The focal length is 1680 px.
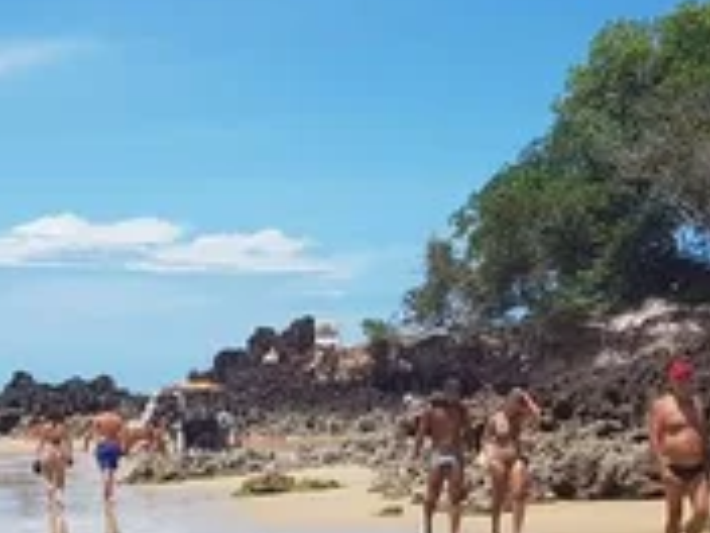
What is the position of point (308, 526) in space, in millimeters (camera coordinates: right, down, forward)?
(-516, 2949, 19025)

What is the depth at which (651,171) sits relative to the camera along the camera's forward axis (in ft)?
131

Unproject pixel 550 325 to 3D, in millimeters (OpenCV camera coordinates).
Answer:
(5308, 1584, 45220)

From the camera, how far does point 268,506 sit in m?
22.5

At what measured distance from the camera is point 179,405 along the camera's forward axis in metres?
43.8

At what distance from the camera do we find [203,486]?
28.9 metres

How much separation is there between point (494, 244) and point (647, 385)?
24.1 metres

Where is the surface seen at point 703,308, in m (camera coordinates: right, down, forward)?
(8.61, 1.04, 41.04)

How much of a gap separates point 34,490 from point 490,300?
2080 centimetres

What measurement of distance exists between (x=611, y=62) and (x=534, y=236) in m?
7.84

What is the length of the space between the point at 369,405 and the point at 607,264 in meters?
12.0

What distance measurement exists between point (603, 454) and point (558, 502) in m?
0.88

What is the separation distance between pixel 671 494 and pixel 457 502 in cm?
398

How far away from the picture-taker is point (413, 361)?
179 ft

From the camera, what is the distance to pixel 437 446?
15843 mm

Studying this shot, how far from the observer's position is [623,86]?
50629 millimetres

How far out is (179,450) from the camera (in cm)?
3884

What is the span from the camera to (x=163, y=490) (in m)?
28.6
